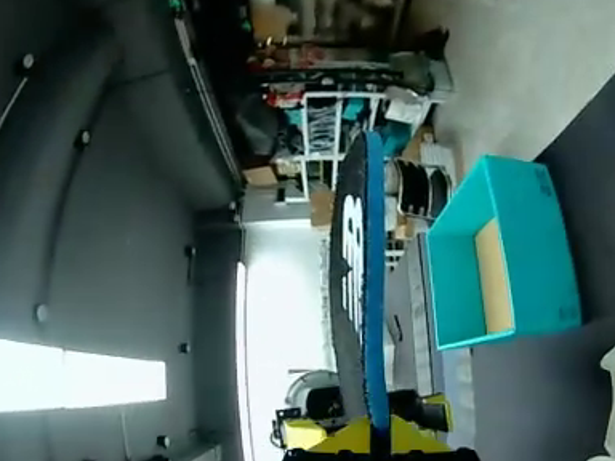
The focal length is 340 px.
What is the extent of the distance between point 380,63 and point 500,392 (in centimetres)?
317.6

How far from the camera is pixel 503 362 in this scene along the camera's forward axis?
626 mm

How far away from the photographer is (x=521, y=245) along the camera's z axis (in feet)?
1.41

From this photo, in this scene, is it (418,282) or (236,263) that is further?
(236,263)

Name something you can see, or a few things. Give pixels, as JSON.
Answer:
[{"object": "insole", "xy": [357, 285]}]

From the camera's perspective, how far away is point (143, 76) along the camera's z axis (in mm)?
2839

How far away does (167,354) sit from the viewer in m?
4.05

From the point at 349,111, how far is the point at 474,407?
3.22 meters

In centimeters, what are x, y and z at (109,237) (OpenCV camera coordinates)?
(-208.0, -2.8, 309.1)

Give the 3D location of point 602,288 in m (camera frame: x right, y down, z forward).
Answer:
(0.417, 0.065, 0.340)

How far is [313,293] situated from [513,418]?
4458 millimetres

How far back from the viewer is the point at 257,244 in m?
5.38

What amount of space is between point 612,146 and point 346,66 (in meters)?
3.01

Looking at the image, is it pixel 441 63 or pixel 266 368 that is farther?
pixel 266 368

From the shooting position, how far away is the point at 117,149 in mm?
3162

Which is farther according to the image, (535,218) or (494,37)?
(494,37)

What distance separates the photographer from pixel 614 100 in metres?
0.31

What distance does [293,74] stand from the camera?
300.3 cm
